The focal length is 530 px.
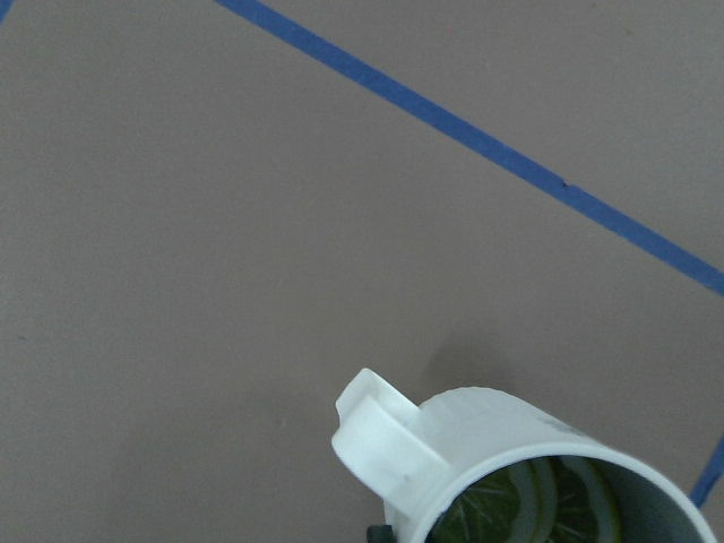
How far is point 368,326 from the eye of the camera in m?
0.248

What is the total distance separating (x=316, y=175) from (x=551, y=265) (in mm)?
119

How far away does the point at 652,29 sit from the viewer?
0.249 metres

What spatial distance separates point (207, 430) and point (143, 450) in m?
0.031

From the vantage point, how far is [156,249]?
0.244m

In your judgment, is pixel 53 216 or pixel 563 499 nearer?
pixel 563 499

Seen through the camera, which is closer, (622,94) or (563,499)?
(563,499)

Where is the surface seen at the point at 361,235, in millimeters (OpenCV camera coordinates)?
(-1, -18, 247)

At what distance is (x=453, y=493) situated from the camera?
14.8cm

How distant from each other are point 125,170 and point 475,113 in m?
0.165

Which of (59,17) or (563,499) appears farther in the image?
(59,17)

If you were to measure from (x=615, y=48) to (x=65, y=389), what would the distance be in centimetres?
30.4

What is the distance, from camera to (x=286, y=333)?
24.7cm

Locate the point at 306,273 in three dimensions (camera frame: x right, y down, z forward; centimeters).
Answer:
(-2.7, -0.1, 24.6)

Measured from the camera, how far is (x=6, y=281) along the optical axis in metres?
0.242

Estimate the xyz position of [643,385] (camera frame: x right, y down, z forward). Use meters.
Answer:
(0.135, 0.053, 0.253)

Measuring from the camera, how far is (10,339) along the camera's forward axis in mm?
242

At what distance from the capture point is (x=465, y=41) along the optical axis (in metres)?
0.247

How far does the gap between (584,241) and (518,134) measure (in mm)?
60

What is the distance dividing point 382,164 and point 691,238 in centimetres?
15.3

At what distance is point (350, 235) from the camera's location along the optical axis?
0.810 ft
